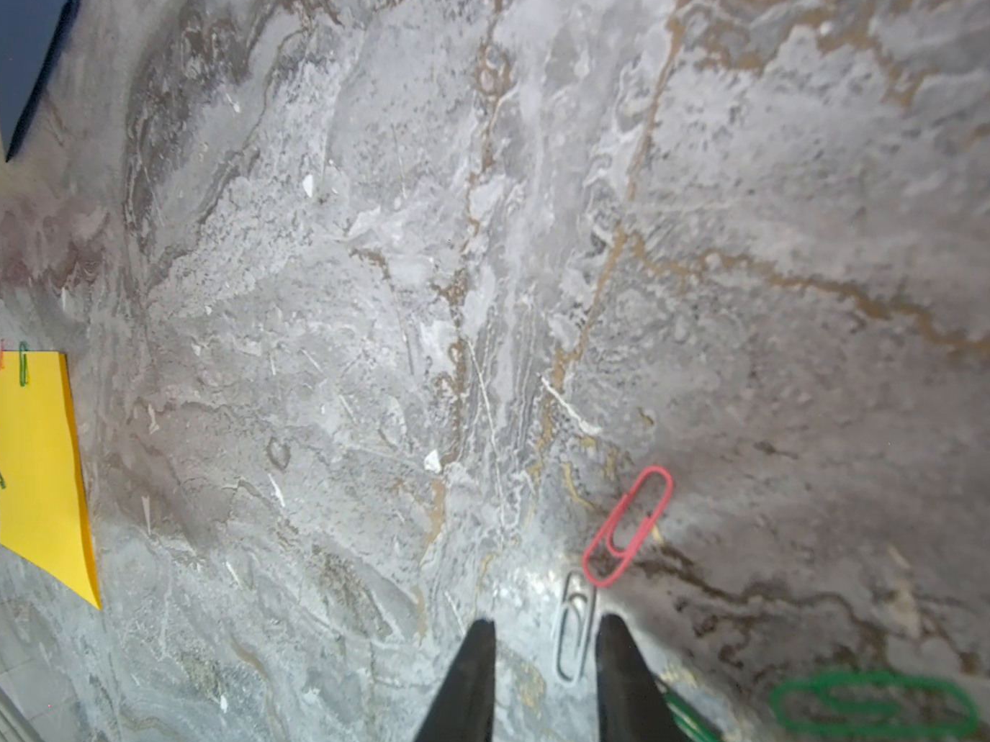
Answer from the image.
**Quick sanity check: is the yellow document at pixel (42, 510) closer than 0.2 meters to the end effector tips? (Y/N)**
N

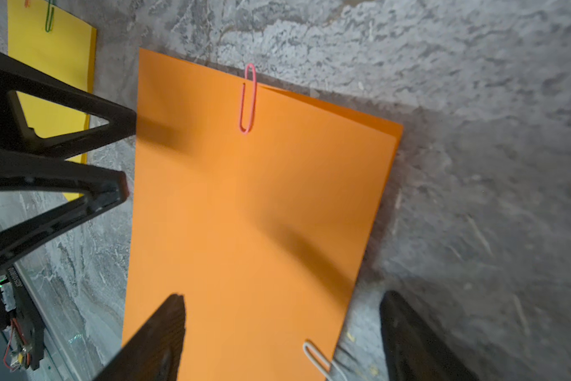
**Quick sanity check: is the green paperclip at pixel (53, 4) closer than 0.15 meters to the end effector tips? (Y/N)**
N

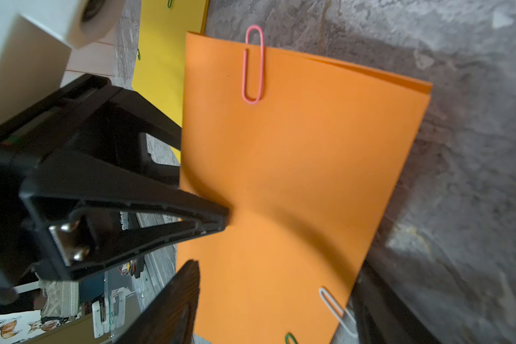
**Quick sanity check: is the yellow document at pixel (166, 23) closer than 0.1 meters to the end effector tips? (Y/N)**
N

